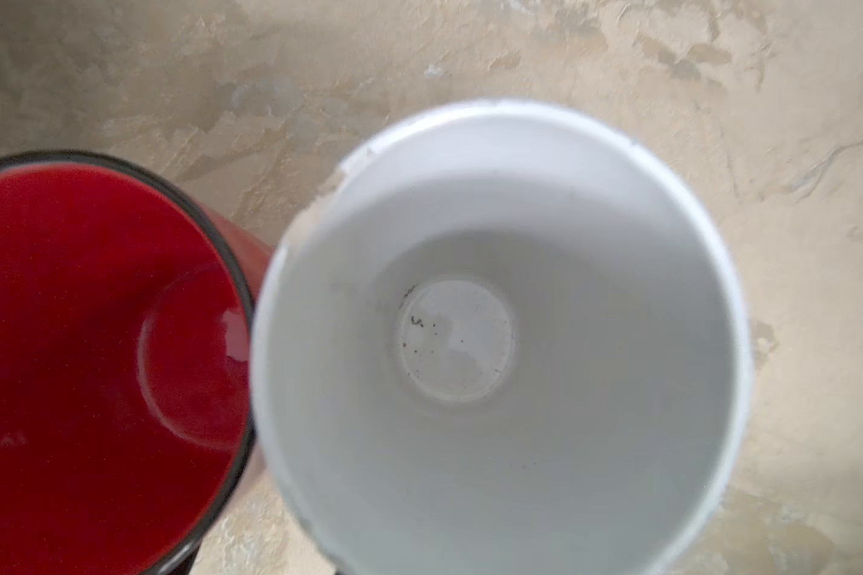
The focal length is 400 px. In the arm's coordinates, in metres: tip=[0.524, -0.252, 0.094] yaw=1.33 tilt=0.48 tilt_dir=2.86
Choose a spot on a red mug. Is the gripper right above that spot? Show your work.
Red mug: at (106, 489)
Going straight down, the gripper lands at: (427, 536)
Offset right in the image ~ -0.092 m
Offset up in the image ~ 0.001 m
Image right, in the arm's axes = (cos(yaw), sin(yaw)) = (cos(1.33), sin(1.33)) = (0.238, 0.971)
Image up, in the arm's axes = (-sin(yaw), cos(yaw)) = (-0.971, 0.238)
Move = offset right * image right + offset up * image up = -0.092 * (0.238, 0.971) + 0.001 * (-0.971, 0.238) = (-0.023, -0.089) m
Goal = tip + move = (0.524, -0.252) + (-0.023, -0.089) = (0.501, -0.341) m
Distance to move = sqrt((-0.023)**2 + (-0.089)**2) = 0.092 m
Lined up (within 0.02 m)? 0.092 >= 0.02, so no
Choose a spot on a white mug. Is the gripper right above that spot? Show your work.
White mug: at (500, 364)
Going straight down, the gripper lands at: (427, 536)
Offset right in the image ~ 0.031 m
Offset up in the image ~ 0.029 m
Image right, in the arm's axes = (cos(yaw), sin(yaw)) = (cos(1.33), sin(1.33)) = (0.238, 0.971)
Image up, in the arm's axes = (-sin(yaw), cos(yaw)) = (-0.971, 0.238)
Move = offset right * image right + offset up * image up = 0.031 * (0.238, 0.971) + 0.029 * (-0.971, 0.238) = (-0.021, 0.037) m
Goal = tip + move = (0.524, -0.252) + (-0.021, 0.037) = (0.503, -0.215) m
Distance to move = sqrt((-0.021)**2 + 0.037**2) = 0.043 m
Lined up (within 0.02 m)? 0.043 >= 0.02, so no
